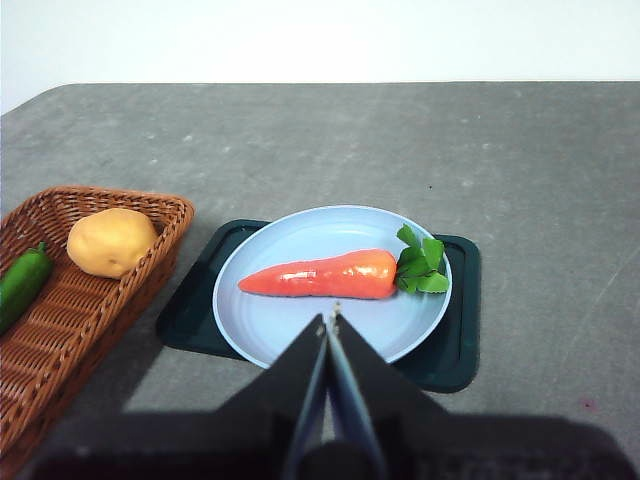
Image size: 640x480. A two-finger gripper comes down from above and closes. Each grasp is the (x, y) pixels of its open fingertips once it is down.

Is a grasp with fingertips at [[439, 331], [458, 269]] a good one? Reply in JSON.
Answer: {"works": false, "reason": "slips"}

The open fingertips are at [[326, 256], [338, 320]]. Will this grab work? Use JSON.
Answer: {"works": true}

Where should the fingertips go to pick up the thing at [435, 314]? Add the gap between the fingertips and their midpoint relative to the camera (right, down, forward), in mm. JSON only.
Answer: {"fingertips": [[337, 254], [339, 321]], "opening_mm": 76, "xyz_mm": [9, 40, 387]}

